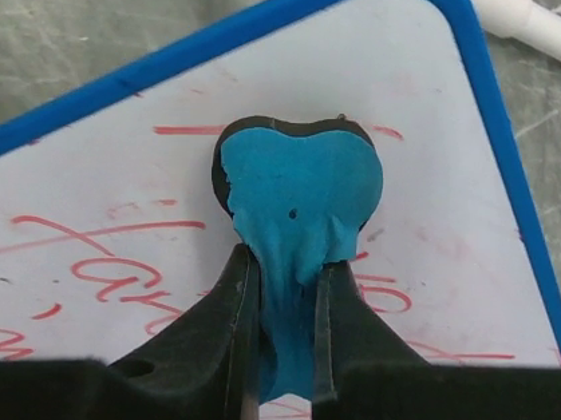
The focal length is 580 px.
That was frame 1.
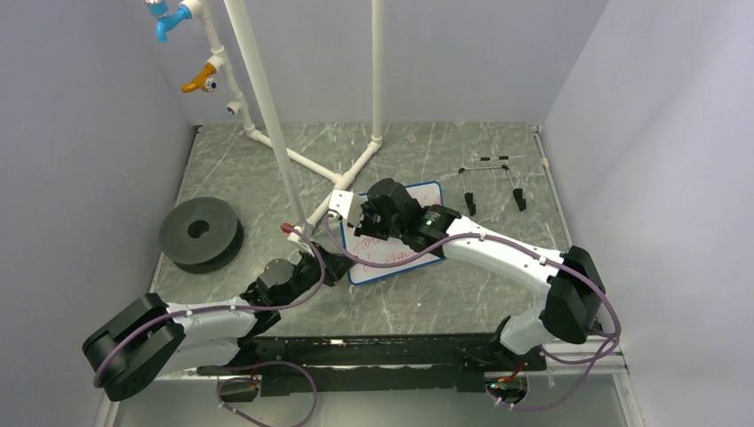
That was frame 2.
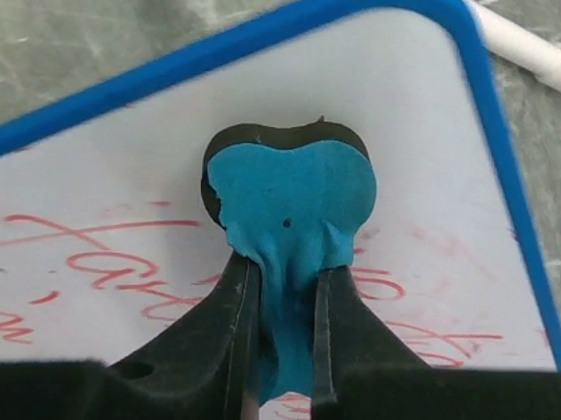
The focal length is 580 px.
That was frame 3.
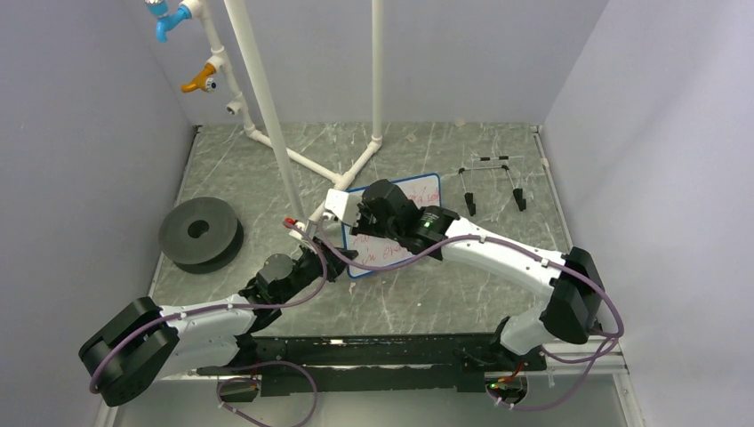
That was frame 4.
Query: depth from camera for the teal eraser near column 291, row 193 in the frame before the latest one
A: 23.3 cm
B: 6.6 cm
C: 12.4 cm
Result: C: 12.4 cm
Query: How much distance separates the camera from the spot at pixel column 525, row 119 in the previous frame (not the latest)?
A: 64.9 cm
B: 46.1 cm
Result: B: 46.1 cm
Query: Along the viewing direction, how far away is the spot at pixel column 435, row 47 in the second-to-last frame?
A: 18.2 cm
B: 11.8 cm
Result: B: 11.8 cm
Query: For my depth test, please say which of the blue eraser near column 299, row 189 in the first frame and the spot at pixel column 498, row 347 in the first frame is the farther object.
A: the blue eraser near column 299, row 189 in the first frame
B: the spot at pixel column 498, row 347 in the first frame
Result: B: the spot at pixel column 498, row 347 in the first frame
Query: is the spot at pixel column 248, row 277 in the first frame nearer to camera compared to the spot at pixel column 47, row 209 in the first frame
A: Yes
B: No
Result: A: Yes
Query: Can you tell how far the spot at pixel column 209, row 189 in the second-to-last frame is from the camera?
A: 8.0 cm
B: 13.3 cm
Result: B: 13.3 cm
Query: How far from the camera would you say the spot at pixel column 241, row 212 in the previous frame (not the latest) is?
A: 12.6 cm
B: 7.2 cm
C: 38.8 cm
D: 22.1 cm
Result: A: 12.6 cm
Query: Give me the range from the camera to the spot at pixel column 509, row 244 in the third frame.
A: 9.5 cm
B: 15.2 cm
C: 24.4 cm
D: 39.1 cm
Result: B: 15.2 cm
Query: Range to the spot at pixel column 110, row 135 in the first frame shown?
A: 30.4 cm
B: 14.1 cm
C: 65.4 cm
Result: B: 14.1 cm
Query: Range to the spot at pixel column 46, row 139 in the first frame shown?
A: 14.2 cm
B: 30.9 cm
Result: A: 14.2 cm
